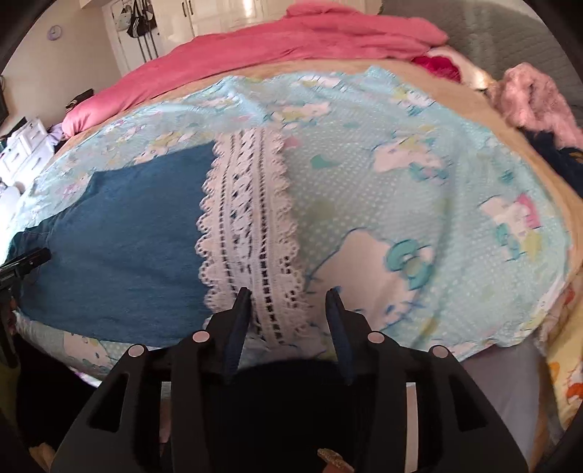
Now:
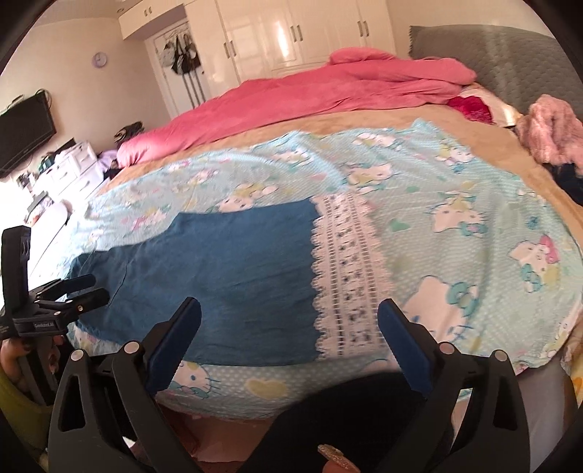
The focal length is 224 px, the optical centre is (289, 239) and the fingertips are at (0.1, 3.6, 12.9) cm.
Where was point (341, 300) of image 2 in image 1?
[229, 271]
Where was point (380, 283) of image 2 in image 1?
[278, 244]
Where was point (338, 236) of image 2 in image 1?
[235, 178]
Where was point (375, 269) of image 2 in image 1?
[274, 222]
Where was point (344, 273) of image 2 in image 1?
[234, 230]
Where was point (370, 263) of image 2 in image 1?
[266, 214]
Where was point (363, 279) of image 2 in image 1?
[255, 238]
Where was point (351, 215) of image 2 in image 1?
[256, 152]
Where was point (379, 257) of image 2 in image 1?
[283, 203]
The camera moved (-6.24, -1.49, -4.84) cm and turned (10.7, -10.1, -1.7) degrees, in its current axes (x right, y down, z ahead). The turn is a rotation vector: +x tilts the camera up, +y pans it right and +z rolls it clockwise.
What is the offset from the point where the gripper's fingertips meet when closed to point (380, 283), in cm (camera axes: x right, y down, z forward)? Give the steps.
Same point in image 1: (278, 244)
Lens distortion: too large to triangulate
Estimated depth ≈ 17.3 cm
Right of the camera ≈ 7.5 cm
Down from the camera ≈ 3.7 cm
Offset = (right, down, depth) - fingertips = (7.5, 3.7, 17.3) - (0.1, 3.6, 12.9) = (7.4, 0.1, 4.4) cm
Would the fingertips close on that exact spot? no
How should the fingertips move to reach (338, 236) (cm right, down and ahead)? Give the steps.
Same point in image 1: (235, 178)
Lens distortion: small
With the camera's turn undone = (235, 178) rotated by (-10.7, 10.1, 1.7) degrees = (278, 221)
Disparity in x = 278 - 338 = -60 px
Pixels from centre = 278 - 289 = -11 px
Depth = (focal length · move right - pixels from centre · move ahead) / disparity = (224 · (-6.24) - (-11) · (-4.84)) / (-60) = (-1397.76 - 53.24) / (-60) = -1451 / (-60) = 24.2 cm
Right of the camera = (x - centre x) · depth / focal length = (338 - 289) · 24.2 / 224 = 5.3 cm
Down from the camera = (y - centre y) · depth / focal length = (236 - 239) · 24.2 / 224 = -0.3 cm
Offset = (right, down, depth) - fingertips = (5.3, -0.3, 24.2) - (0.1, 3.6, 12.9) = (5.2, -3.9, 11.3) cm
Would the fingertips close on that exact spot? no
